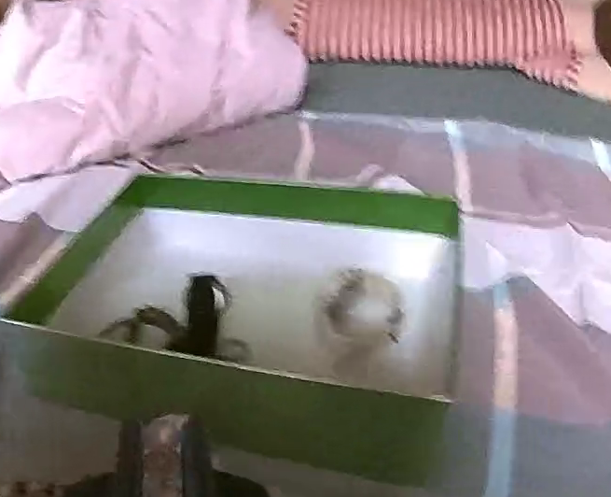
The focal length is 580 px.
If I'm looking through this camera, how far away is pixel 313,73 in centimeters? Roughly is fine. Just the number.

96

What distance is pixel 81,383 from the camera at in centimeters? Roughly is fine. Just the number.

33

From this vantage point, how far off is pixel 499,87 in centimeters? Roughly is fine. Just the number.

89

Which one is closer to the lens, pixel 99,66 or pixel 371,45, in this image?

pixel 99,66

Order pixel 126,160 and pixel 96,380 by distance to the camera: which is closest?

pixel 96,380

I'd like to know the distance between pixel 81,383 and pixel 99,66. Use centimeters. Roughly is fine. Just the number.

46

